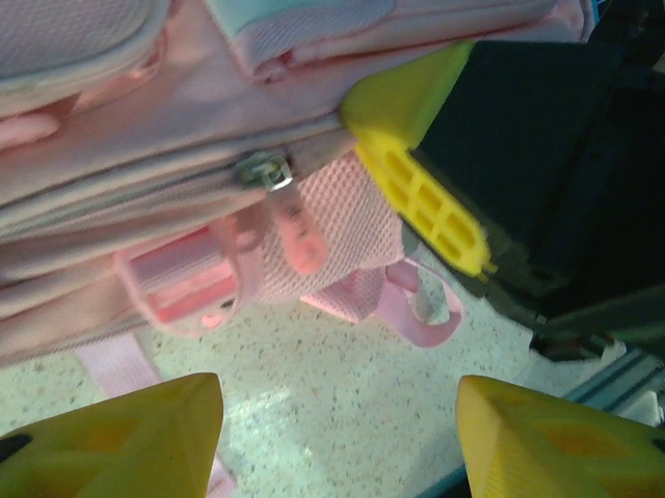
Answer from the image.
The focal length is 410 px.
Looking at the spot at (456, 444) and the pink buckle at (187, 296), the camera sits closer to the pink buckle at (187, 296).
The metal slider at (265, 171) sits 115 mm from the camera.
Measured from the camera, the spot at (660, 233) is 76 mm away.
The distance between the lens and the spot at (649, 219) is 82 mm.
